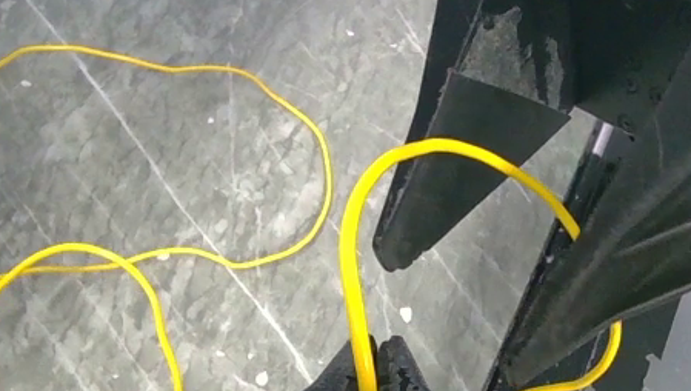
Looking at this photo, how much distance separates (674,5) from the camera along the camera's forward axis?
0.150m

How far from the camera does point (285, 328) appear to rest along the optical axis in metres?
0.414

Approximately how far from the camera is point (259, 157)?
0.454 metres

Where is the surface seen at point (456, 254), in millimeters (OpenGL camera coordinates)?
(81, -43, -475)

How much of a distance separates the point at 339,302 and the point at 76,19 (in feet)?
0.805

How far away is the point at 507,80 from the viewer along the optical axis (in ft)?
0.552

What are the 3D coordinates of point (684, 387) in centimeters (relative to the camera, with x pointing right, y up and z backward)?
(27.0, -15.1, -49.3)

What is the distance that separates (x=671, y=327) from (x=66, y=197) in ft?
1.482

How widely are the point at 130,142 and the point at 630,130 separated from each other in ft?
1.066

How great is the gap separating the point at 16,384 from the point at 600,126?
48.0 cm

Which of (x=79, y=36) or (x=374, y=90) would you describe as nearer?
(x=79, y=36)

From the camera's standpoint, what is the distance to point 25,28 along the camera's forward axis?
17.21 inches

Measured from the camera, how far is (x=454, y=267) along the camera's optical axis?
1.544 ft

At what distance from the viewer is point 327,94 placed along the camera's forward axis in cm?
49.1

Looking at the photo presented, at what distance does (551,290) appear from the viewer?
0.135 meters

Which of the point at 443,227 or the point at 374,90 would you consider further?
the point at 374,90

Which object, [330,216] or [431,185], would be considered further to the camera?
[330,216]

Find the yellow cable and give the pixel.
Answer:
(365,364)
